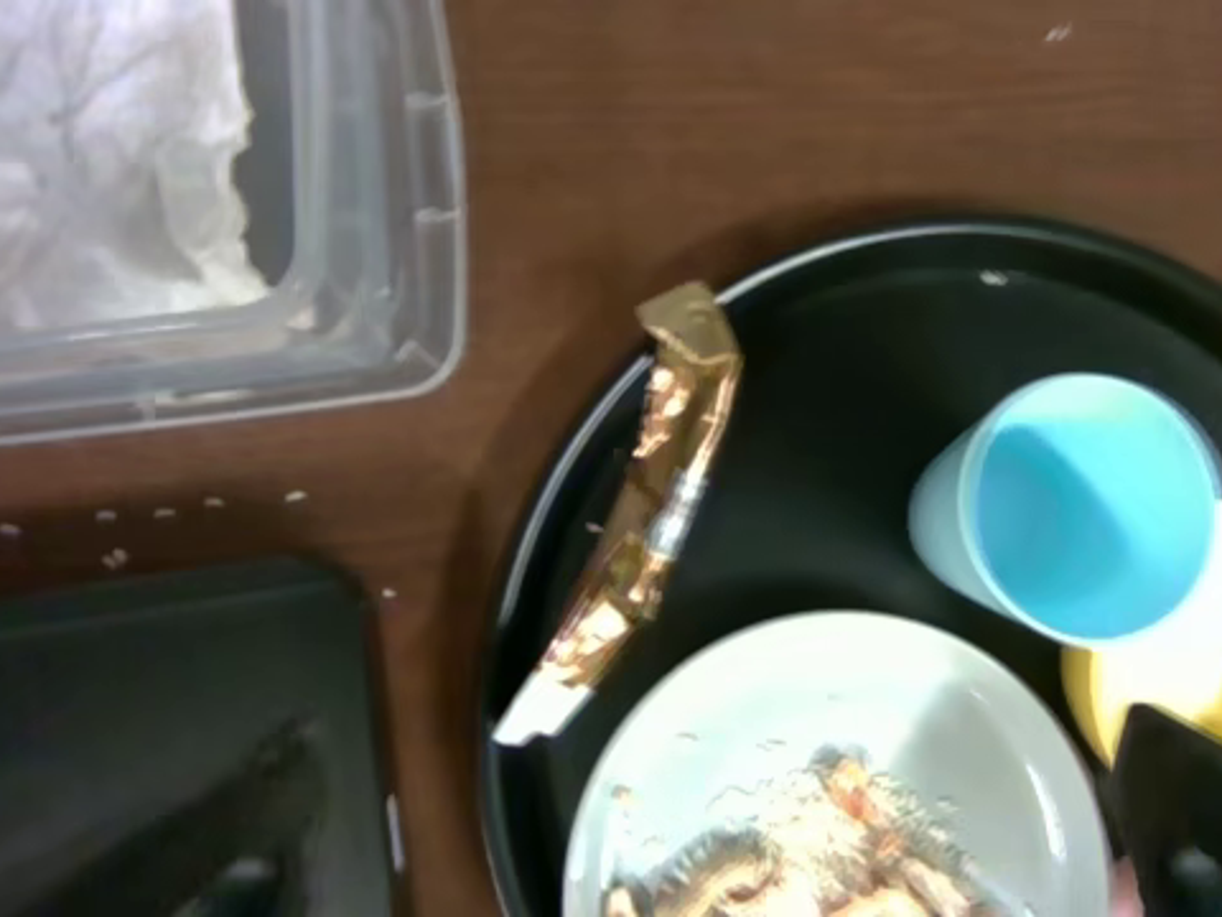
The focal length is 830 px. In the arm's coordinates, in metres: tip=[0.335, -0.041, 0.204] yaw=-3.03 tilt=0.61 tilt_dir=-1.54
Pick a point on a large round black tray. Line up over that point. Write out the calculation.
Large round black tray: pixel (910, 319)
Going straight down, the gripper lands at: (692, 639)
Gap right in the picture ≈ 0.083 m
Gap up in the picture ≈ 0.123 m
Picture right, in the arm's axes = (cos(yaw), sin(yaw)) = (cos(-3.03), sin(-3.03)) = (-0.994, -0.111)
Picture up, in the arm's axes = (-sin(yaw), cos(yaw)) = (0.111, -0.994)
Move = gap right * picture right + gap up * picture up = 0.083 * (-0.994, -0.111) + 0.123 * (0.111, -0.994) = (-0.069, -0.131) m
Target = tip + move = (0.335, -0.041) + (-0.069, -0.131) = (0.266, -0.172) m
Length of the move = sqrt((-0.069)^2 + (-0.131)^2) = 0.148 m
Lined up before moving (within 0.02 m)? 0.148 >= 0.02, so no
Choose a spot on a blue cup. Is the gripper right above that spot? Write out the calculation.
Blue cup: pixel (1067, 497)
Going straight down, the gripper lands at: (692, 639)
Gap right in the picture ≈ 0.130 m
Gap up in the picture ≈ 0.051 m
Picture right, in the arm's axes = (cos(yaw), sin(yaw)) = (cos(-3.03), sin(-3.03)) = (-0.994, -0.111)
Picture up, in the arm's axes = (-sin(yaw), cos(yaw)) = (0.111, -0.994)
Move = gap right * picture right + gap up * picture up = 0.130 * (-0.994, -0.111) + 0.051 * (0.111, -0.994) = (-0.124, -0.065) m
Target = tip + move = (0.335, -0.041) + (-0.124, -0.065) = (0.211, -0.106) m
Length of the move = sqrt((-0.124)^2 + (-0.065)^2) = 0.140 m
Lined up (within 0.02 m)? 0.140 >= 0.02, so no
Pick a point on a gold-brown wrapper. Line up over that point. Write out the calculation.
Gold-brown wrapper: pixel (688, 390)
Going straight down, the gripper lands at: (692, 639)
Gap right in the picture ≈ -0.004 m
Gap up in the picture ≈ 0.084 m
Picture right, in the arm's axes = (cos(yaw), sin(yaw)) = (cos(-3.03), sin(-3.03)) = (-0.994, -0.111)
Picture up, in the arm's axes = (-sin(yaw), cos(yaw)) = (0.111, -0.994)
Move = gap right * picture right + gap up * picture up = -0.004 * (-0.994, -0.111) + 0.084 * (0.111, -0.994) = (0.013, -0.083) m
Target = tip + move = (0.335, -0.041) + (0.013, -0.083) = (0.348, -0.124) m
Length of the move = sqrt(0.013^2 + (-0.083)^2) = 0.084 m
Lined up before moving (within 0.02 m)? 0.084 >= 0.02, so no
